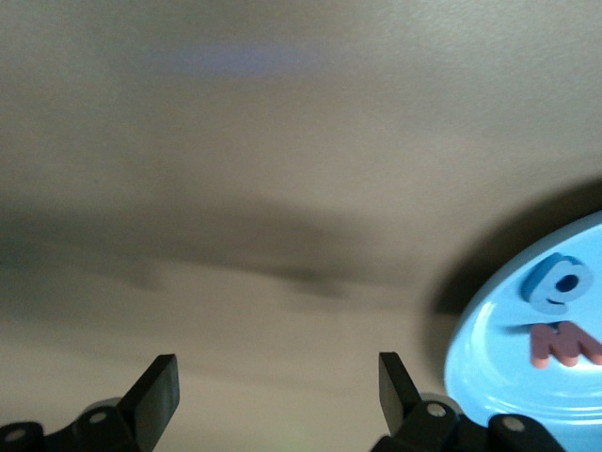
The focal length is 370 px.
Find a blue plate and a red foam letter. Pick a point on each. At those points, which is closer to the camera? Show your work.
Blue plate: at (511, 363), depth ≈ 21.9 cm
Red foam letter: at (571, 341), depth ≈ 19.0 cm
Depths: 19.0 < 21.9
Closer: red foam letter
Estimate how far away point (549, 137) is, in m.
0.15
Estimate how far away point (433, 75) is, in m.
0.14
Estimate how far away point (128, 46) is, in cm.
14.2
